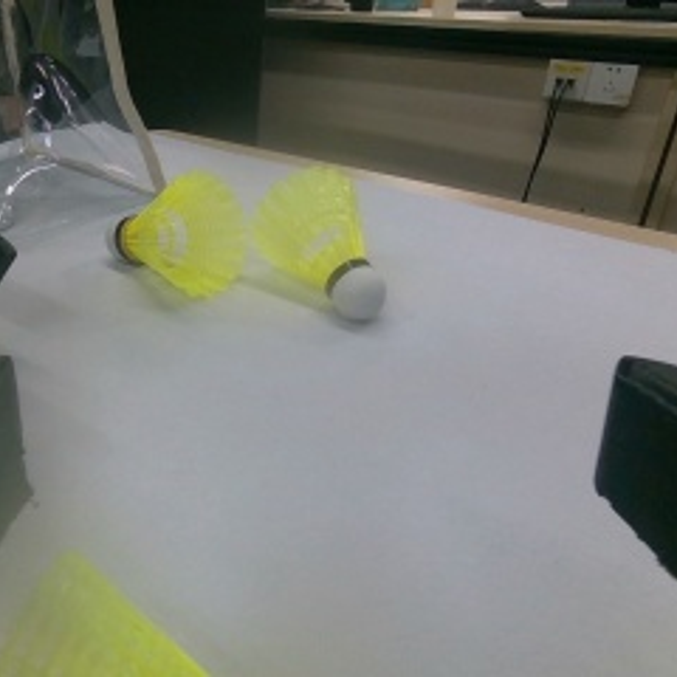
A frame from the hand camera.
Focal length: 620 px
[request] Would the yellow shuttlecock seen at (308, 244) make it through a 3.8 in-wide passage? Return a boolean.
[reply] true
